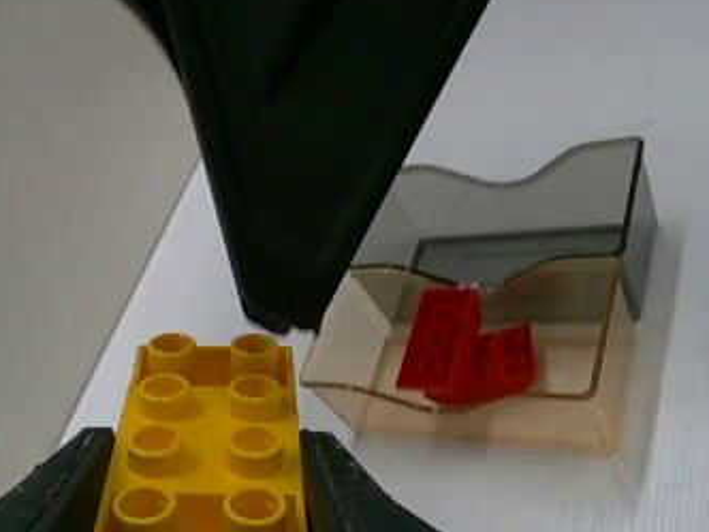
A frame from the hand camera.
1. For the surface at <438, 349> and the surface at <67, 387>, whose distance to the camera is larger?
the surface at <67, 387>
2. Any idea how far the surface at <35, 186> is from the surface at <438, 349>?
13.2 inches
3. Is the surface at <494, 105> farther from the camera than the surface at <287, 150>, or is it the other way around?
the surface at <494, 105>
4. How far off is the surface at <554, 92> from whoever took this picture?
24.4 inches
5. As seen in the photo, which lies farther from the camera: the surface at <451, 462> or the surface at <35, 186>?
the surface at <35, 186>
